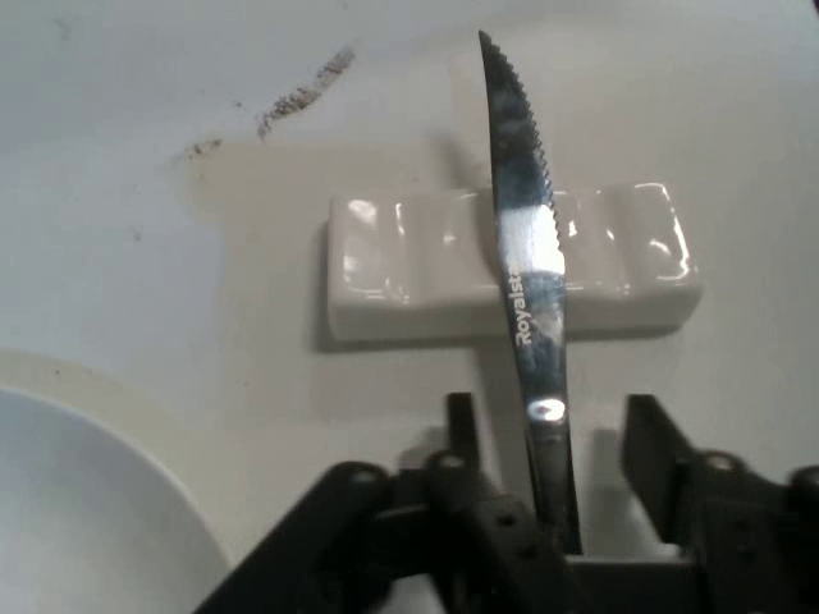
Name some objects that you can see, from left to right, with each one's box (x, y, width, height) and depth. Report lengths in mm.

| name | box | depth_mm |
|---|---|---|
| white plate | [0, 390, 228, 224] | 191 |
| silver serrated knife | [480, 32, 101, 521] | 210 |

